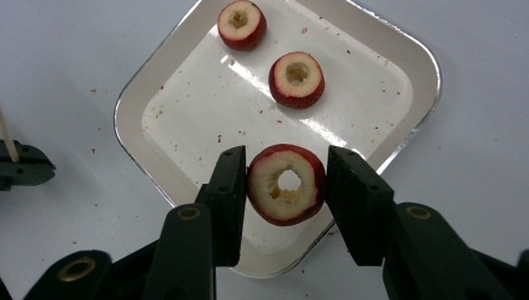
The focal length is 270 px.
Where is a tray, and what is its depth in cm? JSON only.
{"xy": [197, 109], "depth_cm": 17.7}
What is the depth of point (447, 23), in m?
0.151
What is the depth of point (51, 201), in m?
0.198
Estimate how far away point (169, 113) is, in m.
0.183
